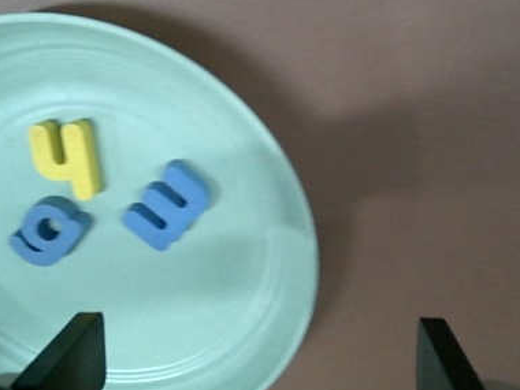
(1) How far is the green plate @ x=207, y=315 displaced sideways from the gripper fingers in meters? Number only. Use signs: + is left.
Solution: +0.031
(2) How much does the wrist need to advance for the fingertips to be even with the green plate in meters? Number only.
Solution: 0.082
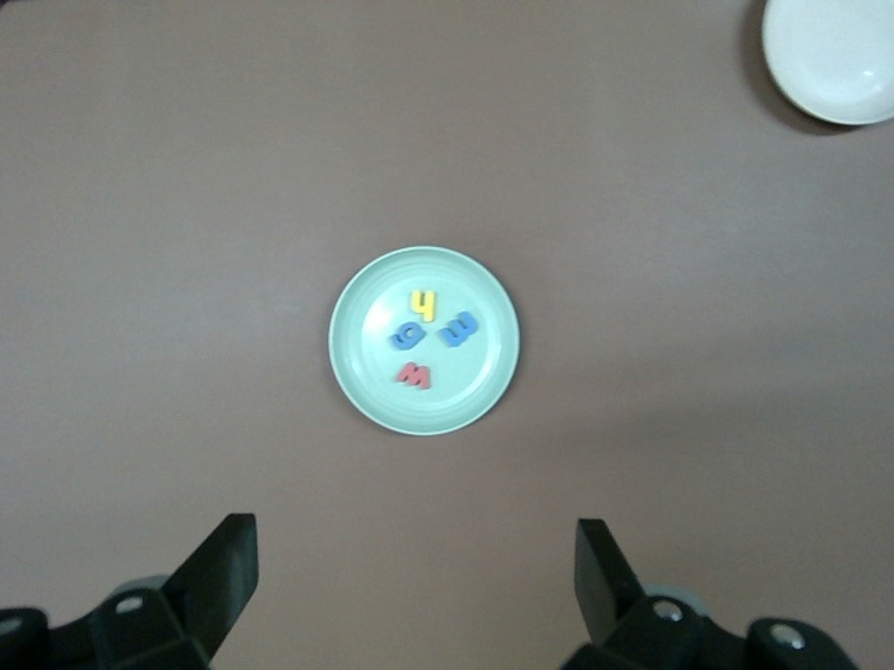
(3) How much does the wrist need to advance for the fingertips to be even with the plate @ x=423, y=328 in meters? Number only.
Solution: 0.433
